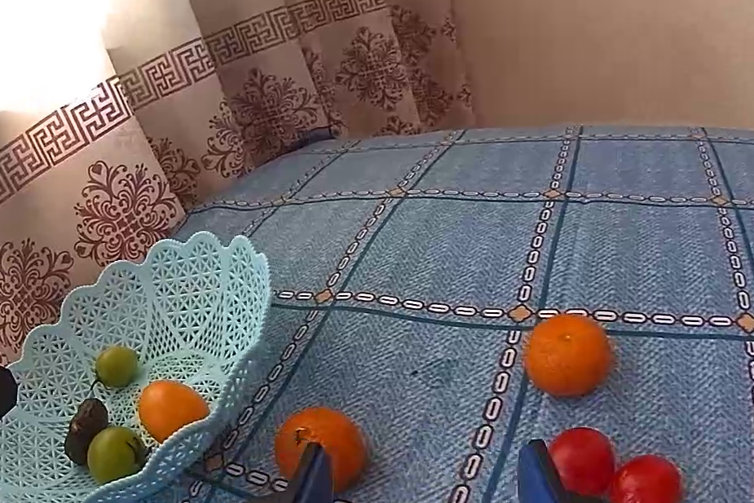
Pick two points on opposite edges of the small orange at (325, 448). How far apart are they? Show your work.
Physical span ~ 4.0 cm
Opposite edges: (276, 433), (365, 460)
Span in pixels = sqrt((365 - 276)**2 + (460 - 433)**2) = 93 px
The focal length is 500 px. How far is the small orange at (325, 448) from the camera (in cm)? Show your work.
Distance = focal length * physical span / span in pixels = 500 * 4.0 / 93 = 21.5 cm
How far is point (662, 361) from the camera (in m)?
0.226
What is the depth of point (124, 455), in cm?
22.1
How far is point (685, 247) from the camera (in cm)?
27.8
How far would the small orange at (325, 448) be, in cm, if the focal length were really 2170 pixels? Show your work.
Distance = focal length * physical span / span in pixels = 2170 * 4.0 / 93 = 93.3 cm
